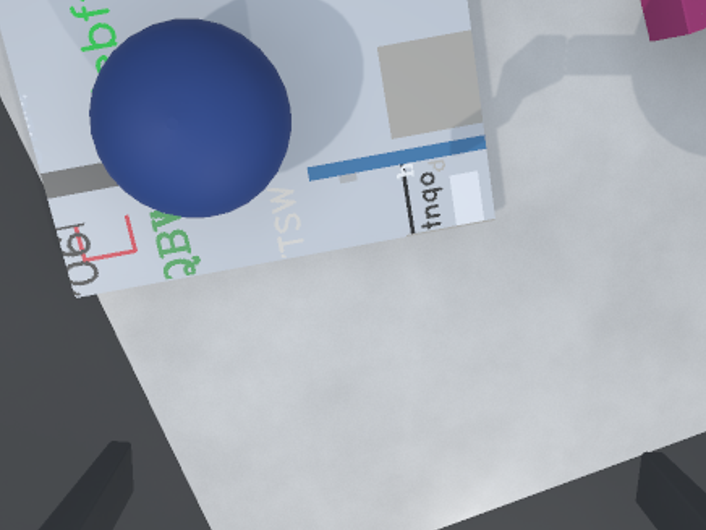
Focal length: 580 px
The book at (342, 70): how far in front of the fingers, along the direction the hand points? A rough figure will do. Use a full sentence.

In the gripper's forward direction, the gap from the tips to the book at (342, 70) measures 14cm.

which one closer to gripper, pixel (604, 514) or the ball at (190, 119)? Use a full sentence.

Between pixel (604, 514) and the ball at (190, 119), my fingertips are closest to the ball at (190, 119).

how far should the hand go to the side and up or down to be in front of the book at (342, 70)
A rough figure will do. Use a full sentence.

In the plane perpendicular to the gripper's axis, the tool must move to align with the book at (342, 70) by 1cm left and 8cm up.

